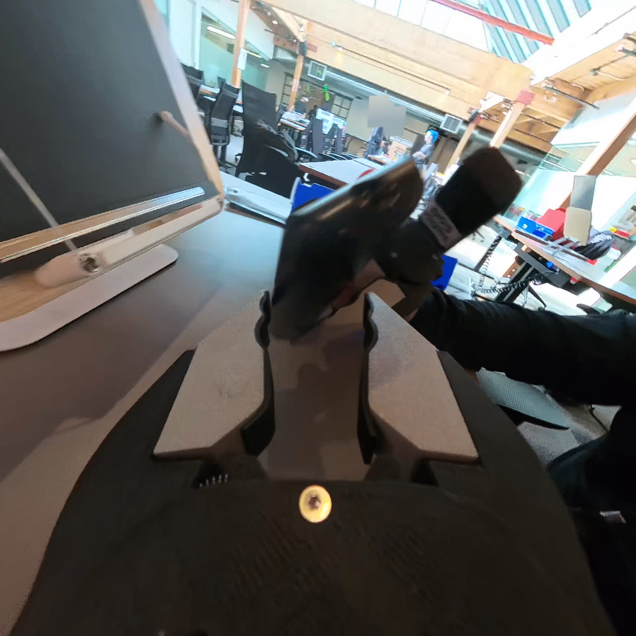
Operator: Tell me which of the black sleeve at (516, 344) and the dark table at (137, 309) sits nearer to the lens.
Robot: the dark table
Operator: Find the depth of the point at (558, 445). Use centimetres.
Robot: ~149.5 cm
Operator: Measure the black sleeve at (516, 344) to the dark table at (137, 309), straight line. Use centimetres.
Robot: ~46.0 cm
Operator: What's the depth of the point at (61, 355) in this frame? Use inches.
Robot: ~8.1 in
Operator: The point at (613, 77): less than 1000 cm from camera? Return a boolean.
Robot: true
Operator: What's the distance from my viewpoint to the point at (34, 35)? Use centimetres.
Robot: ~16.3 cm
